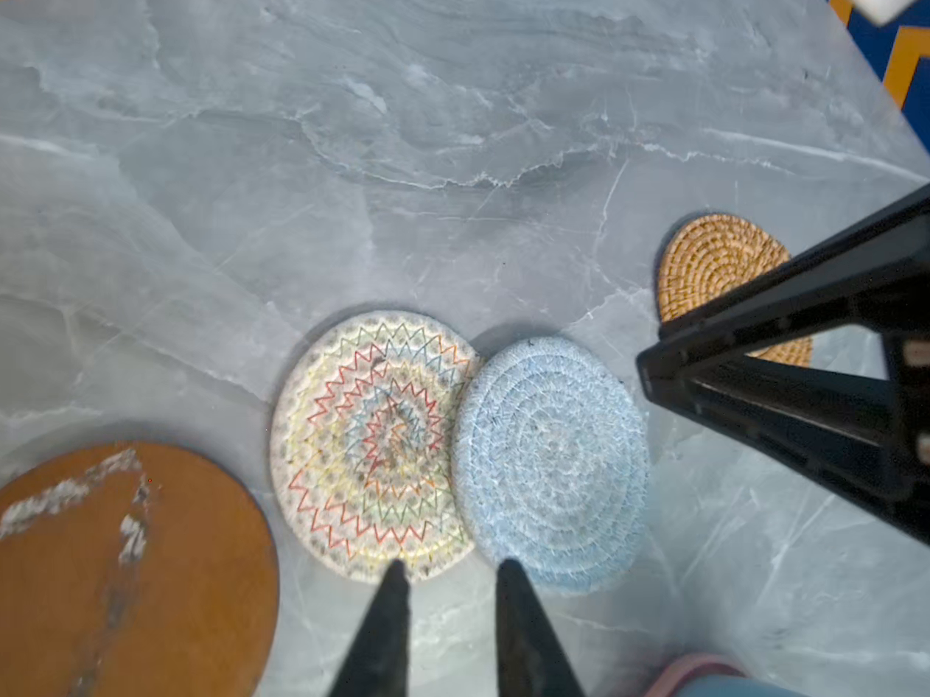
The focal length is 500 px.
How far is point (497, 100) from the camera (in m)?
0.276
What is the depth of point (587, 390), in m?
0.245
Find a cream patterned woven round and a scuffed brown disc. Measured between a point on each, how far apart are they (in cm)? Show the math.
Cream patterned woven round: pixel (371, 397), depth ~ 21.4 cm
Scuffed brown disc: pixel (91, 631), depth ~ 16.5 cm
Gap in the image plane ~ 10.7 cm
Depth gap = 21.4 - 16.5 = 4.9 cm
Straight-line distance = sqrt(gap in the image plane**2 + depth gap**2) = sqrt(10.7**2 + 4.9**2) = 11.8 cm
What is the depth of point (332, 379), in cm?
21.1
